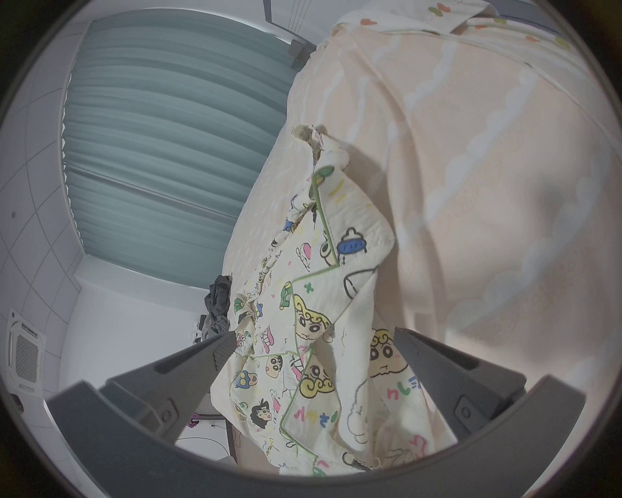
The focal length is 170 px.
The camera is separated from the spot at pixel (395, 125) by 12.1 centimetres.
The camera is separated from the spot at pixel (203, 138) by 112.2 centimetres.
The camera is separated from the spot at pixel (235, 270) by 80.9 centimetres.
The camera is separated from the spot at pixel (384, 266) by 13.4 centimetres.
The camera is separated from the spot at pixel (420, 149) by 10.9 centimetres.
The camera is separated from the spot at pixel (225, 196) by 157.7 centimetres.
